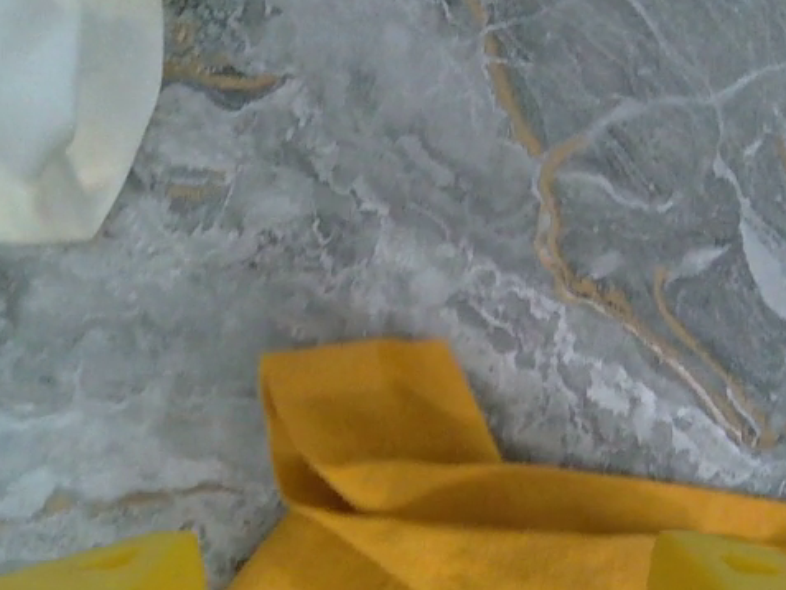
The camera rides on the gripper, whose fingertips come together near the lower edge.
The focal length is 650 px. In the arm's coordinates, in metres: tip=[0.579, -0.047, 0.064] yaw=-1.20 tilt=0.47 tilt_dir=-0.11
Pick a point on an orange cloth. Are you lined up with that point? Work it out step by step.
Orange cloth: pixel (435, 579)
Spot straight below the gripper: (396, 516)
Error right in the image ≈ 0.008 m
Error up in the image ≈ -0.013 m
Image right, in the arm's axes = (cos(yaw), sin(yaw)) = (cos(-1.20), sin(-1.20)) = (0.362, -0.932)
Image up, in the arm's axes = (-sin(yaw), cos(yaw)) = (0.932, 0.362)
Move = error right · image right + error up · image up = 0.008 · (0.362, -0.932) + (-0.013) · (0.932, 0.362) = (-0.009, -0.012) m
New position = tip + move = (0.579, -0.047) + (-0.009, -0.012) = (0.570, -0.059) m
Length of the move = √((-0.009)² + (-0.012)²) = 0.015 m
Lined up (within 0.02 m)? 0.015 < 0.02, so yes
